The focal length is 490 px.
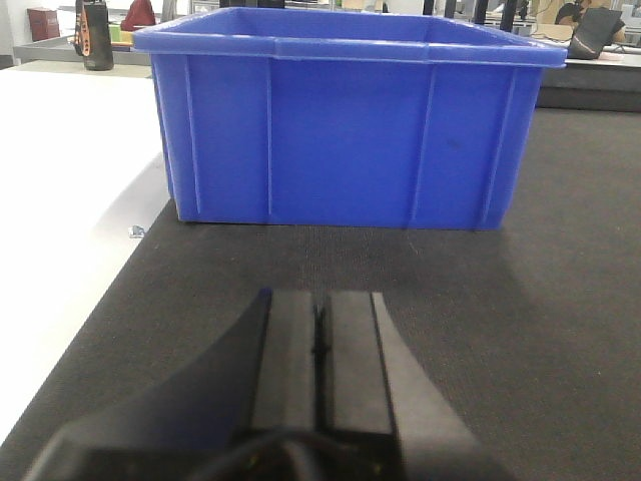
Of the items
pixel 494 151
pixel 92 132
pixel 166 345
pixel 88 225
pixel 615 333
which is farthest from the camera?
pixel 92 132

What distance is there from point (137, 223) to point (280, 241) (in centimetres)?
19.2

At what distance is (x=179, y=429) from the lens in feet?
0.214

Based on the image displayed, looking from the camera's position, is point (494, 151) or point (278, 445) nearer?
point (278, 445)

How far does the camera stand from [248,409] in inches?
2.83

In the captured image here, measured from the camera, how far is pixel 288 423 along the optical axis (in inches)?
2.80

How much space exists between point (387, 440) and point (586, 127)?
94.9 cm

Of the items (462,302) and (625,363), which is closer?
(625,363)

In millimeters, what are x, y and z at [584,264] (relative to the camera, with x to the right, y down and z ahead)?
(240, 39, 432)

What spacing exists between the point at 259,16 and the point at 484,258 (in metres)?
0.536

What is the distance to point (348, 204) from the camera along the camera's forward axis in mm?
462

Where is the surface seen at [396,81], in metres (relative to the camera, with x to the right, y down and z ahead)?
(0.073, -0.113, 0.406)

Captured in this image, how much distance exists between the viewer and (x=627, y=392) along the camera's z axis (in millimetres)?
292

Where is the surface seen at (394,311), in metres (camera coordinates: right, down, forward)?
(0.062, 0.066, 0.355)

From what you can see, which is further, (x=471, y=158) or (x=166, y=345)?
(x=471, y=158)

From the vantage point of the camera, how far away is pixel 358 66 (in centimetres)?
40.0

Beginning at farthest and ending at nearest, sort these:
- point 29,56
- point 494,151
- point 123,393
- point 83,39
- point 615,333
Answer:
point 29,56
point 83,39
point 494,151
point 615,333
point 123,393

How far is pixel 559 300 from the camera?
378mm

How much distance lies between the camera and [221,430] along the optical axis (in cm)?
6.5

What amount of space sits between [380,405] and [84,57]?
1659mm

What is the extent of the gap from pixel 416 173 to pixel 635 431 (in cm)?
25.1

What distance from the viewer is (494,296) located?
1.242ft

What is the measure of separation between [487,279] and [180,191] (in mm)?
279
